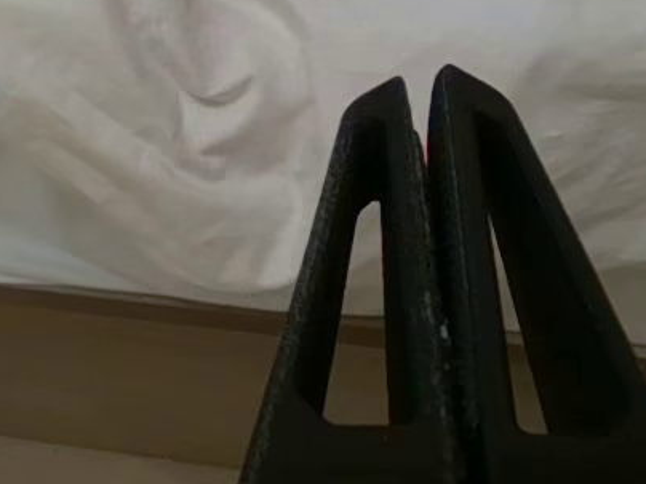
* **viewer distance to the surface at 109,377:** 31.4 inches
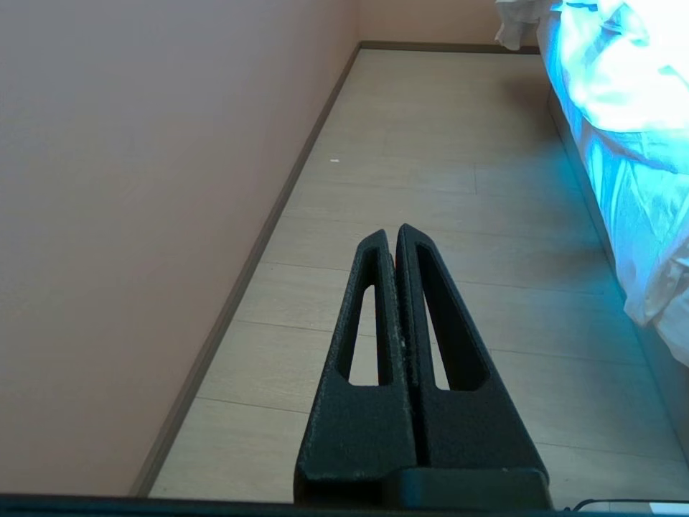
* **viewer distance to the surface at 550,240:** 49.0 inches
